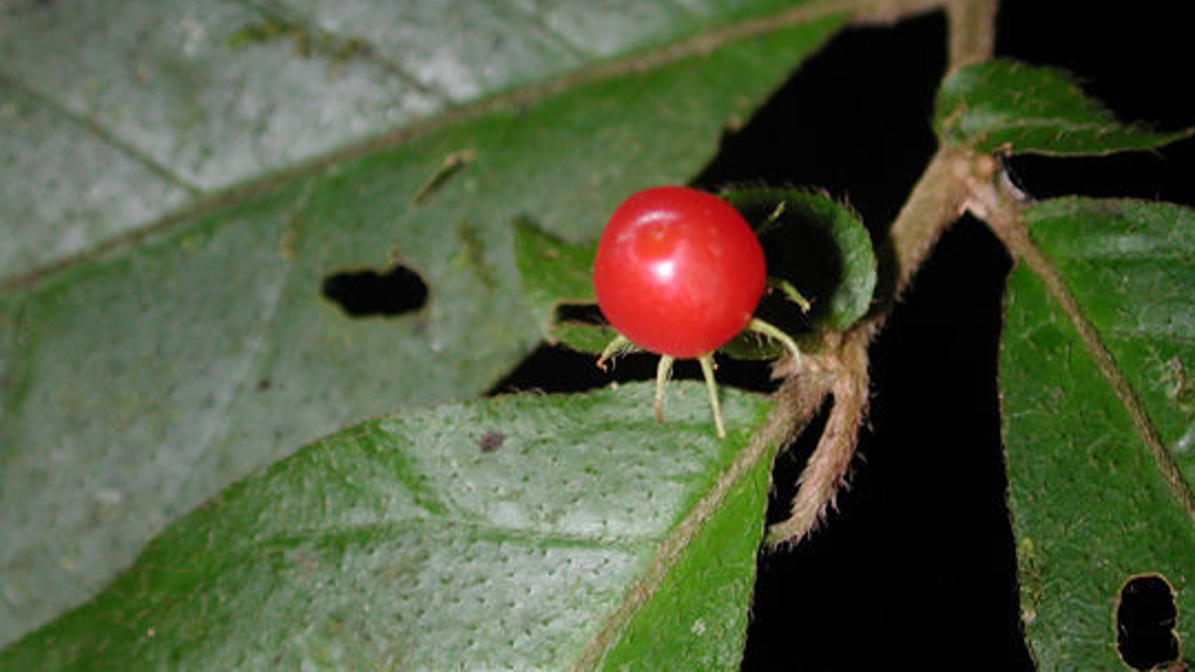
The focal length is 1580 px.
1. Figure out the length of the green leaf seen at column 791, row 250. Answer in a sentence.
I'd put the green leaf seen at column 791, row 250 at 0.018 meters.
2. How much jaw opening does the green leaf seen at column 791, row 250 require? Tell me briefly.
About 0.008 meters across.
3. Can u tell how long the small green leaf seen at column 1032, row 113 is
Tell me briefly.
Estimated 0.014 meters.
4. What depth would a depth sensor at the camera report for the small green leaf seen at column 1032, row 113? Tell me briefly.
About 0.085 meters from the camera.
